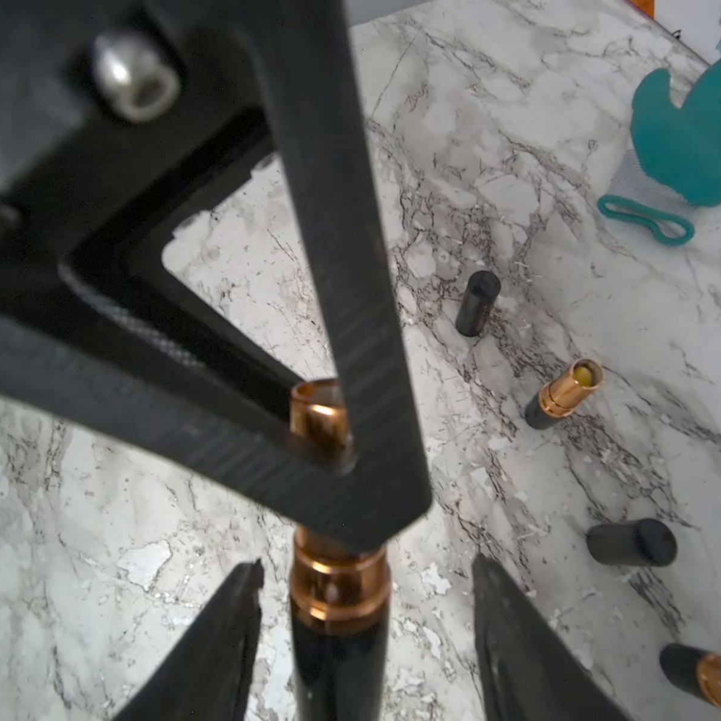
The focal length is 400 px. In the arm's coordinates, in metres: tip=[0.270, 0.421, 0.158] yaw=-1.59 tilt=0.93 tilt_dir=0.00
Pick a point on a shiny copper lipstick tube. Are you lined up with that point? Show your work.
Shiny copper lipstick tube: at (707, 674)
Going straight down, the gripper lands at: (363, 581)
Error right in the image ≈ 0.152 m
Error up in the image ≈ -0.032 m
Image right, in the arm's axes = (cos(yaw), sin(yaw)) = (cos(-1.59), sin(-1.59)) = (-0.019, -1.000)
Image up, in the arm's axes = (-sin(yaw), cos(yaw)) = (1.000, -0.019)
Move = error right × image right + error up × image up = 0.152 × (-0.019, -1.000) + (-0.032) × (1.000, -0.019) = (-0.035, -0.151) m
Target = tip + move = (0.270, 0.421) + (-0.035, -0.151) = (0.235, 0.270) m
Distance to move = √((-0.035)² + (-0.151)²) = 0.155 m
Lined up (within 0.02 m)? 0.155 ≥ 0.02, so no
